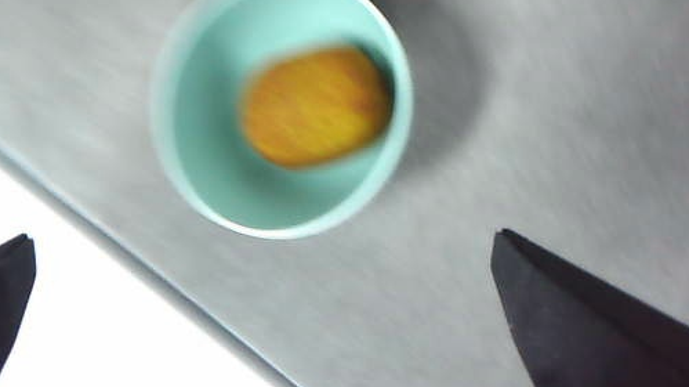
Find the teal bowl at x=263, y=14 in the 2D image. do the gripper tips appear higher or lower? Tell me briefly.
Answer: In the 2D image, the gripper tips appear lower than the teal bowl at x=263, y=14.
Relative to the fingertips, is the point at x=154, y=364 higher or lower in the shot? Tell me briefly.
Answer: The point at x=154, y=364 is lower in the shot.
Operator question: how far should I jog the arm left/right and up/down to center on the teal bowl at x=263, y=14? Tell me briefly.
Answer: About 0.1 cm to the left and 0.3 cm up.
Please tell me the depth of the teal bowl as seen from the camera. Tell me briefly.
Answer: 29.9 cm, roughly.
